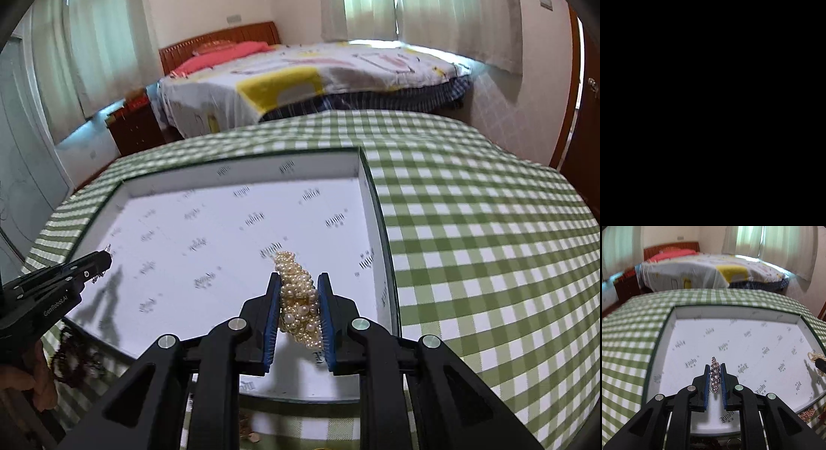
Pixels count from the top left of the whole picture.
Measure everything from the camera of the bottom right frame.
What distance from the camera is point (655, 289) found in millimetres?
1046

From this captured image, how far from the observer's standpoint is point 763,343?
18.4 cm

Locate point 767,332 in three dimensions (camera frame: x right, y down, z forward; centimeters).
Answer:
(11.5, -1.3, 20.5)

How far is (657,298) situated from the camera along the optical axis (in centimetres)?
29.8

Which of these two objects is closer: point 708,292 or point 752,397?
point 752,397

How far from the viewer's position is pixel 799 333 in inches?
8.37

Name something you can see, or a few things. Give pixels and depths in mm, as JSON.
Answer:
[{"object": "shallow white box", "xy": [697, 314], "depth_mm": 216}]

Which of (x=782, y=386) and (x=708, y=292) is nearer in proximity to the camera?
(x=782, y=386)

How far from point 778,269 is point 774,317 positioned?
1524mm

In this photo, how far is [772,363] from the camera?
15.5 centimetres

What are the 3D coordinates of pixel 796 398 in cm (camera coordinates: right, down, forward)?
(13.1, 9.5, 10.9)

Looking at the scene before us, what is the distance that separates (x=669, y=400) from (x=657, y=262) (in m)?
1.697

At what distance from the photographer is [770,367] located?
0.488ft

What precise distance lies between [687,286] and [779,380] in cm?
63.3

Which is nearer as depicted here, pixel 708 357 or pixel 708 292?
pixel 708 357

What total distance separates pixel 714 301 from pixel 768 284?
2.514 feet

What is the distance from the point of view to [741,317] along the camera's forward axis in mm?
226

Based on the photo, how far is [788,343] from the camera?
0.186 metres
